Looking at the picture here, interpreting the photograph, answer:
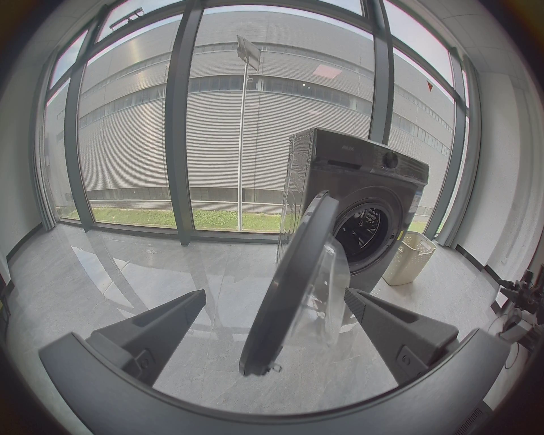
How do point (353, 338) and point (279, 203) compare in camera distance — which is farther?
point (279, 203)

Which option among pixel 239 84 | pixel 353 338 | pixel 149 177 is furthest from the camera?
pixel 149 177

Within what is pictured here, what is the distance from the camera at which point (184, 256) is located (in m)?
0.994

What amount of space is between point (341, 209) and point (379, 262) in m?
0.431

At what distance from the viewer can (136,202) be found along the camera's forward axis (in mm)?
1061

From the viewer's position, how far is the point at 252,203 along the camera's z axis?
3.799 feet

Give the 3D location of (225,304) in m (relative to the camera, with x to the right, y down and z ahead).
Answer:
(-0.247, 0.478, 0.707)

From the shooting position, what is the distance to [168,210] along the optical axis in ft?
3.682

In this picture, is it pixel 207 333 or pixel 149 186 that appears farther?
pixel 149 186

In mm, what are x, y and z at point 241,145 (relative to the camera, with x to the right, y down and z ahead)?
(-208, -501, 961)

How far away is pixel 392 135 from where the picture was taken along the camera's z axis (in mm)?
854

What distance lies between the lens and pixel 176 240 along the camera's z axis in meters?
1.149

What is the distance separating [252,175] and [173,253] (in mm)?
868

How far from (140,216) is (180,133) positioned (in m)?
0.911

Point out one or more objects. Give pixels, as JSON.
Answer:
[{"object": "door", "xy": [293, 284]}]

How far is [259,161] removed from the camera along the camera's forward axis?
1.019 meters

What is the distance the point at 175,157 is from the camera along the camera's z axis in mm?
824

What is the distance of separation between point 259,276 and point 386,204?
810mm
